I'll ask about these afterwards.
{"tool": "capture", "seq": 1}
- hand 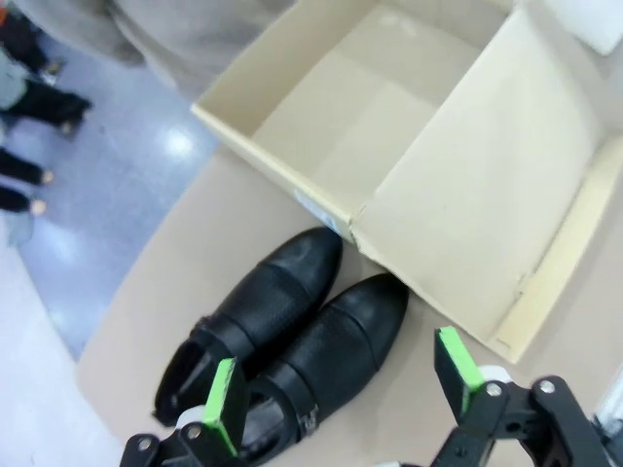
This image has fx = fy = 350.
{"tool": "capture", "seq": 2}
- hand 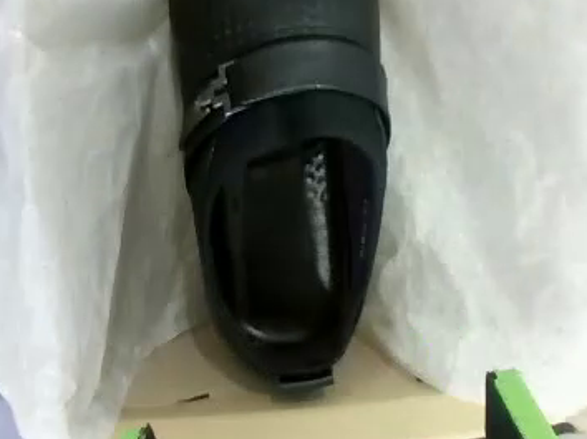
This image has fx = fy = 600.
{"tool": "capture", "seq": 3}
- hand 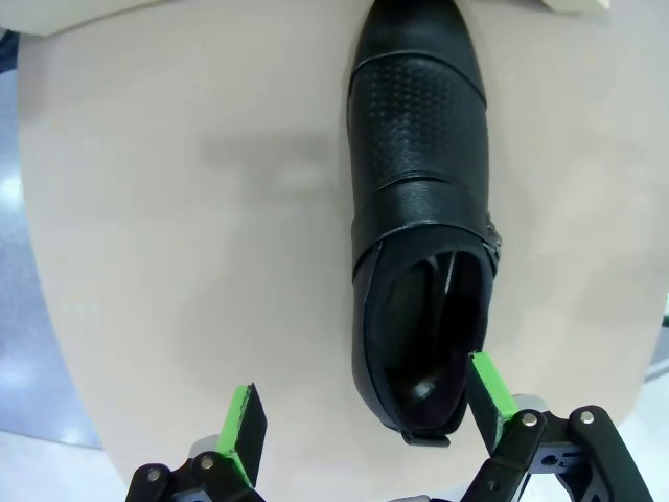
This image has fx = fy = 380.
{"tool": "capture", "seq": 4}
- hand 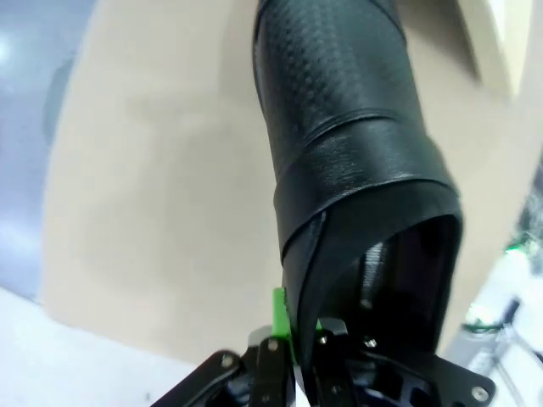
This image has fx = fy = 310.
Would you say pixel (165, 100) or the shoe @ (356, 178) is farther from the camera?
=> Pixel (165, 100)
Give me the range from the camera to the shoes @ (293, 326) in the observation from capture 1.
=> Approx. 0.351 m
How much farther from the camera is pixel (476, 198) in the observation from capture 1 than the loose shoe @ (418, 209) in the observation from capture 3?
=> 0.147 m
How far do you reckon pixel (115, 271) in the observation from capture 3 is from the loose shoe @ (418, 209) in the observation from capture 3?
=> Approx. 0.212 m
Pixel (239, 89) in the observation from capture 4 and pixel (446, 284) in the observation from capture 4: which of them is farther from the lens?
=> Pixel (239, 89) in the observation from capture 4
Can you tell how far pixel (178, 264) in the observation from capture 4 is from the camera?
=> Approx. 0.295 m
